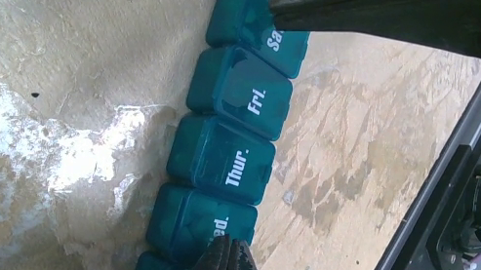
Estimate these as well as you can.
Actual length of the organiser at pixel column 235, row 86, please. Answer in a sentence.
Answer: The span of the organiser at pixel column 235, row 86 along its longest direction is 4.2 centimetres.
How far away does the organiser at pixel column 235, row 86 sit from the point where this was shot? Answer in a sentence.
Answer: Looking through the camera, the organiser at pixel column 235, row 86 is about 14.6 centimetres away.
Would you mind estimating how wide the organiser at pixel column 235, row 86 is? Answer in a sentence.
Answer: Side to side, the width of the organiser at pixel column 235, row 86 is about 2.8 centimetres.
